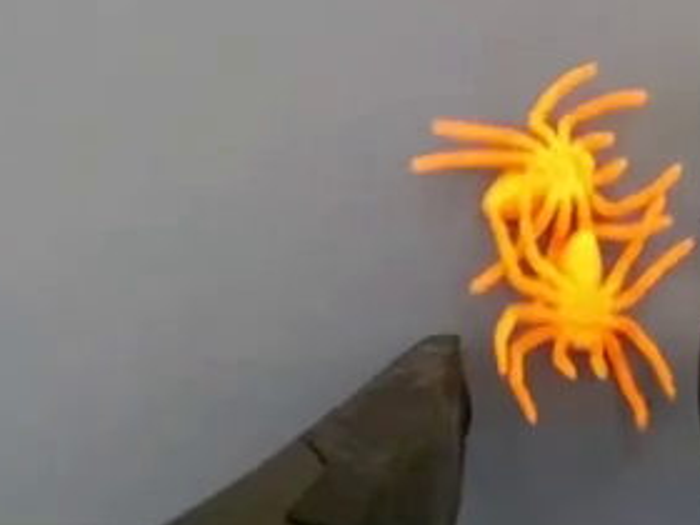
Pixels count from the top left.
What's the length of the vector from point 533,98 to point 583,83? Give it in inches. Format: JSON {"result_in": 0.3}
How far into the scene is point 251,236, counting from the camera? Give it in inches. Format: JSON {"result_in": 4.3}
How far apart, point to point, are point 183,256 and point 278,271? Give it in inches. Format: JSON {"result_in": 0.5}
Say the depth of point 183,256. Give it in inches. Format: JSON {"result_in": 4.3}
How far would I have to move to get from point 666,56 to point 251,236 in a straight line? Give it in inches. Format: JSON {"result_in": 2.4}
